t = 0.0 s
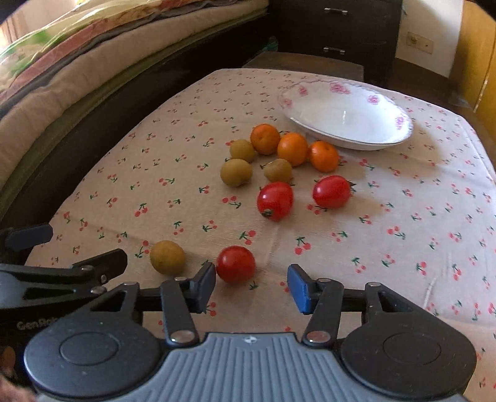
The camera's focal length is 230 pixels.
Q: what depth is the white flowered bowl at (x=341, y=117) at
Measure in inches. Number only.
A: 11.1
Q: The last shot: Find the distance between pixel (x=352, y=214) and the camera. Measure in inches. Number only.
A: 7.7
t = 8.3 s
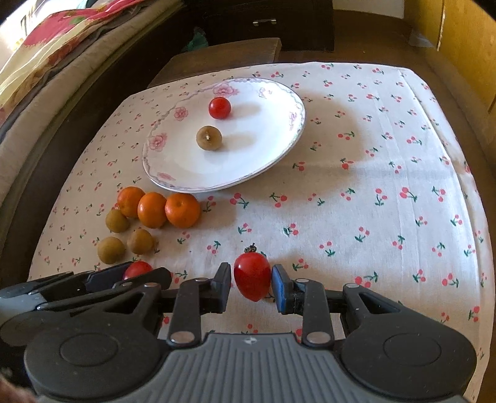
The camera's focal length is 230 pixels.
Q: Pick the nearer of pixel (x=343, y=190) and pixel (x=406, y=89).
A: pixel (x=343, y=190)
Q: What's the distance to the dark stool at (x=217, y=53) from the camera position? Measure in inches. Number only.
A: 15.9
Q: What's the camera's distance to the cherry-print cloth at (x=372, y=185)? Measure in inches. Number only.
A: 7.4
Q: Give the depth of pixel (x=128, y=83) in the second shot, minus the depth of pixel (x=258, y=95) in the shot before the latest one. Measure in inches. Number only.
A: 4.4
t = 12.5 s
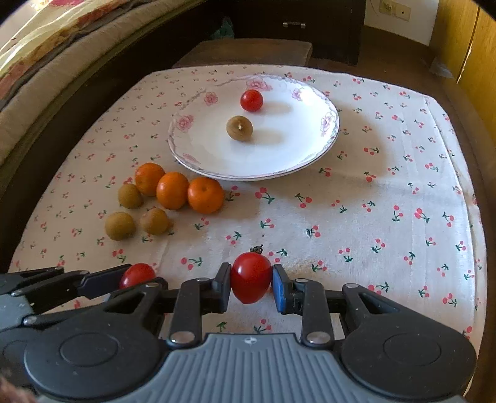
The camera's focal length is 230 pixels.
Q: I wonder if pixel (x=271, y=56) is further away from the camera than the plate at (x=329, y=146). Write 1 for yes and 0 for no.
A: 1
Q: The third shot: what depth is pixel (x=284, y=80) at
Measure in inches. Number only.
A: 10.2
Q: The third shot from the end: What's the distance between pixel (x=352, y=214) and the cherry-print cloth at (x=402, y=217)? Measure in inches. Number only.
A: 2.2
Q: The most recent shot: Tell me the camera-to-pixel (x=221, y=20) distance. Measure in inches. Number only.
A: 26.0
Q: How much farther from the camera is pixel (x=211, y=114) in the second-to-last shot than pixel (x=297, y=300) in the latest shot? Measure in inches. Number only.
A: 6.6
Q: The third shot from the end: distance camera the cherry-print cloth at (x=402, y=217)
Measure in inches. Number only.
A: 7.4
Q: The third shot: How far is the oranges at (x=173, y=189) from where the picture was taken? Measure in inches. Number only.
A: 7.8
